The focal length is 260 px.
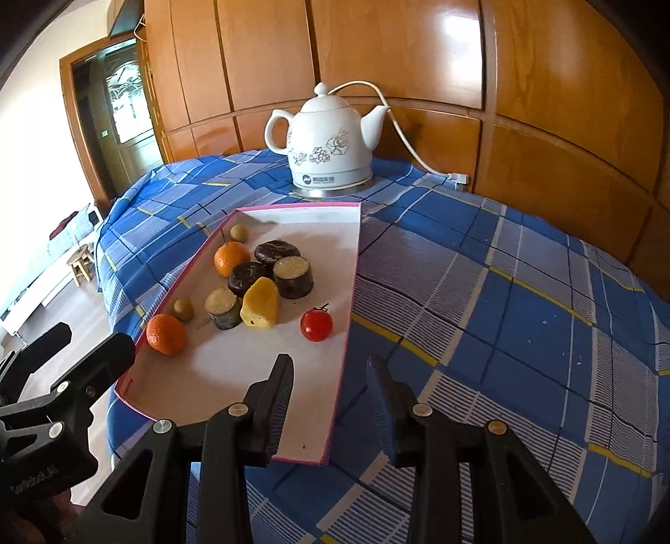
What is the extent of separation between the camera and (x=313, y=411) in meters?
0.17

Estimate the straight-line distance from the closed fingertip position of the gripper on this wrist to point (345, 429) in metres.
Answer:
0.07

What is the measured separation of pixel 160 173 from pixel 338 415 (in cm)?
94.9

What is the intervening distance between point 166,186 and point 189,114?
19.02 inches

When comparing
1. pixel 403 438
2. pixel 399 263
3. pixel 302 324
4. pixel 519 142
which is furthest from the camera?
pixel 519 142

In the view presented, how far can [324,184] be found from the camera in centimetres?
39.9

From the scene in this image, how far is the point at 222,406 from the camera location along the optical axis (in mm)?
172

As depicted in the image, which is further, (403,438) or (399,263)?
(399,263)

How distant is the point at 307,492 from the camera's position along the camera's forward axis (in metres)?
0.13

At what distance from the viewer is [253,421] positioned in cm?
7.3

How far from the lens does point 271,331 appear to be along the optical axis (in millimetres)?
221

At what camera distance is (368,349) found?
0.669 feet

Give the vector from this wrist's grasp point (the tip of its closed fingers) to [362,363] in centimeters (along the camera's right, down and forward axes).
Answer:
(2.4, 2.0, 6.6)

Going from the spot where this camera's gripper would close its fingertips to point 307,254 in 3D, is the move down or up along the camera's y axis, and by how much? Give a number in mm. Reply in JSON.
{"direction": "up", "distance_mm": 81}

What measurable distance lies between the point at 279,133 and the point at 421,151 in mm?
433

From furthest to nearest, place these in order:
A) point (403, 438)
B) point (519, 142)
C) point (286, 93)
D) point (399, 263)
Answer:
point (286, 93)
point (519, 142)
point (399, 263)
point (403, 438)

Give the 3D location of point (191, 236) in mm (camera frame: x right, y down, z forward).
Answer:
(-211, -85, 346)

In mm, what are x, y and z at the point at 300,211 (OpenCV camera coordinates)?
(-40, -110, 337)

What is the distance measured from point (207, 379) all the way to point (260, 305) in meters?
0.08

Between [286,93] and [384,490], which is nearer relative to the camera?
[384,490]

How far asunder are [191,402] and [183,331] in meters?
0.07

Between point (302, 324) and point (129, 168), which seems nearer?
point (302, 324)

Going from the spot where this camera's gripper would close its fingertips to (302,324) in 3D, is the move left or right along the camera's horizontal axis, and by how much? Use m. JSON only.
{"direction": "left", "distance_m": 0.023}

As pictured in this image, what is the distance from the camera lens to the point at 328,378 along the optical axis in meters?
0.18

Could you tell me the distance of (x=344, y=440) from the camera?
0.15 m

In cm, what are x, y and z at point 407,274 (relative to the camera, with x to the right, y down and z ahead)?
(8.2, -1.8, 26.1)

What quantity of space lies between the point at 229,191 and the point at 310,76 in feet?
1.16
